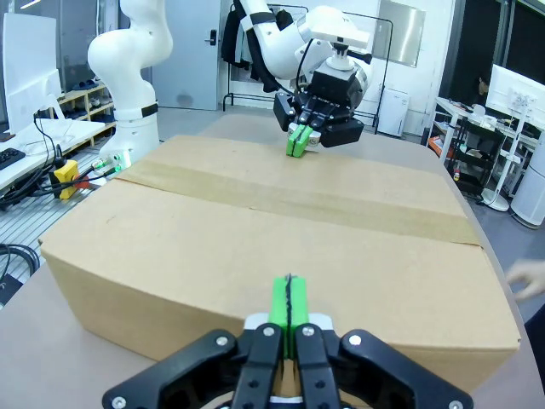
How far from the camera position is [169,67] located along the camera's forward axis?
359.3 centimetres

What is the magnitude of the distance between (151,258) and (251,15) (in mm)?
492

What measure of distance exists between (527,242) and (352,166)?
8.567 ft

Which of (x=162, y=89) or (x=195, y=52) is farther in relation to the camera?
(x=162, y=89)

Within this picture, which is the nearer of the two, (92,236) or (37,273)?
(92,236)

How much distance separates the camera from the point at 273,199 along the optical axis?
25.9 cm

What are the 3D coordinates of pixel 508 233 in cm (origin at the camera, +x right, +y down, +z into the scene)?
(197.4, 17.8, 199.7)

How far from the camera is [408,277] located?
189mm

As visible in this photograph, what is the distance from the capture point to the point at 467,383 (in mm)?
160

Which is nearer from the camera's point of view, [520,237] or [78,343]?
[78,343]

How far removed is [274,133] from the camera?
2.362ft

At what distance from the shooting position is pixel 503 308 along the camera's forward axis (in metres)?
0.163

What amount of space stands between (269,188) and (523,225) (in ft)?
9.753

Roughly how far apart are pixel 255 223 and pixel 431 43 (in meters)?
4.094

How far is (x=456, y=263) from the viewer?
0.203 meters

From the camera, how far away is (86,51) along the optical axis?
2.595 meters

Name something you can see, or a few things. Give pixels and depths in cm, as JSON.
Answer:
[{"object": "box", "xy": [282, 230], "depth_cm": 22.4}]

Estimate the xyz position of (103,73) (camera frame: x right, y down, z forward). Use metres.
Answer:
(-0.368, -0.301, 0.540)
